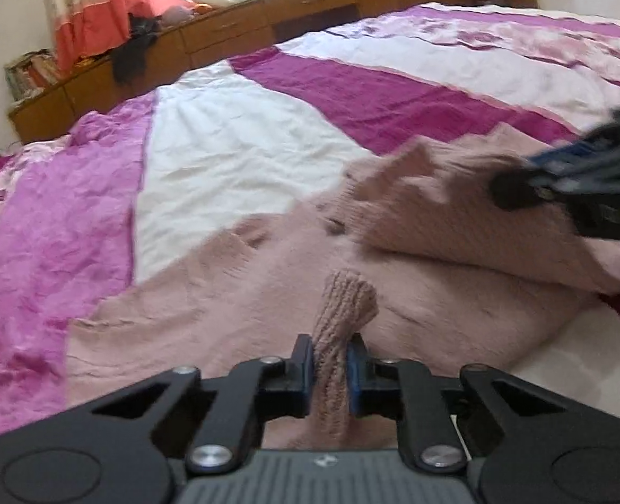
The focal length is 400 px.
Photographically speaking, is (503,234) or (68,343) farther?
(68,343)

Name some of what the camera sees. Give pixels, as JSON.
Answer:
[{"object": "dusty-pink knitted sweater", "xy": [226, 302]}]

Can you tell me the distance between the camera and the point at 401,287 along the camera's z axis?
195 millimetres

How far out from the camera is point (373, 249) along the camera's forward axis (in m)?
0.227

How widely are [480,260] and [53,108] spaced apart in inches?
98.92

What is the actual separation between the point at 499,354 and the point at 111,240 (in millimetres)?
421

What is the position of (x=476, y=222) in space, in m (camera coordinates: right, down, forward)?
(0.081, -0.014, 0.182)

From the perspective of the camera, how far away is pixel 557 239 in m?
0.163

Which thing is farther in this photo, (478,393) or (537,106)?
(537,106)

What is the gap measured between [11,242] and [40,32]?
2.410 meters

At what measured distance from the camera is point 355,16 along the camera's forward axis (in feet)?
7.263

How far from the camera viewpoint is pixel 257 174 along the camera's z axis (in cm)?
44.8

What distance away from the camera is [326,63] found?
0.849m

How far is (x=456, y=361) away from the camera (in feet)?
0.533

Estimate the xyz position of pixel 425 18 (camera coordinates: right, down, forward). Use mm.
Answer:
(376, -778, 1108)

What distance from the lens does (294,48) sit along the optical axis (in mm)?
1210

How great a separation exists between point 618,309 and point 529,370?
7.0 centimetres

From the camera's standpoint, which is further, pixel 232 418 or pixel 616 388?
pixel 616 388
